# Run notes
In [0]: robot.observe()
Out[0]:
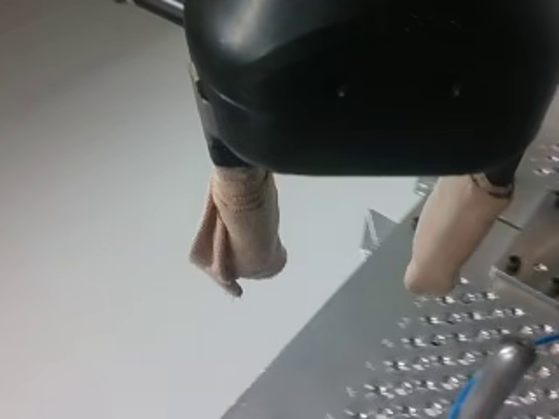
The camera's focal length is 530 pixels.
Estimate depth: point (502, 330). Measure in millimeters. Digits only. 329
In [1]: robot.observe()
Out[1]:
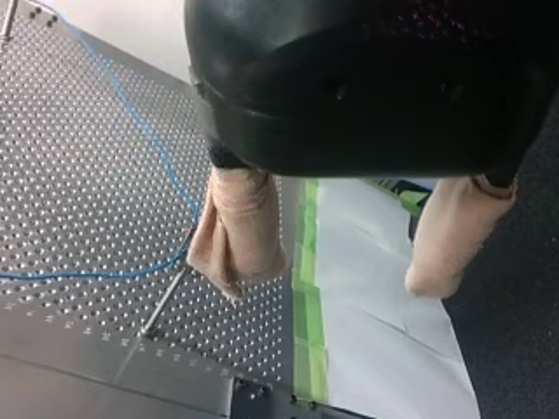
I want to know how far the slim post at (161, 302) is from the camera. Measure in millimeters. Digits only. 620
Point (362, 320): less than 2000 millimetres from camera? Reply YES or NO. YES
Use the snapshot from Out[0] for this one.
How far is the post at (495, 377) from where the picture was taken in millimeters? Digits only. 162
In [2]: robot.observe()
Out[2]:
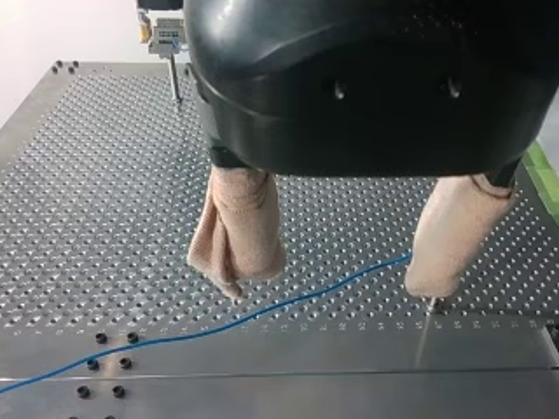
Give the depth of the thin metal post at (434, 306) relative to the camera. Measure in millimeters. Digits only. 558
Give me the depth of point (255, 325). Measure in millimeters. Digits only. 545
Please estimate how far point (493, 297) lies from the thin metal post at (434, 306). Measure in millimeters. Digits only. 73
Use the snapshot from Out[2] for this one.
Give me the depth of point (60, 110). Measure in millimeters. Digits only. 911
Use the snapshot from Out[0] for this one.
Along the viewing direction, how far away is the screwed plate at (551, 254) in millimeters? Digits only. 363
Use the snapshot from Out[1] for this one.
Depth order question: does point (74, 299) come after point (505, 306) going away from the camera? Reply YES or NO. NO
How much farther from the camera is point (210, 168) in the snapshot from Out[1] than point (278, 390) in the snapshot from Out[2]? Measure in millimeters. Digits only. 464
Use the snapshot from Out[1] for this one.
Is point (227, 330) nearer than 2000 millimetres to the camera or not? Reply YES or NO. YES
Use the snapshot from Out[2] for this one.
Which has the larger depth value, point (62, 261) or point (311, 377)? point (62, 261)
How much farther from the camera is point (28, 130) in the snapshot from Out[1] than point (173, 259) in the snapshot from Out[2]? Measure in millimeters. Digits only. 160
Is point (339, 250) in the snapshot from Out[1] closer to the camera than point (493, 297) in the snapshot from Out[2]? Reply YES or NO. NO
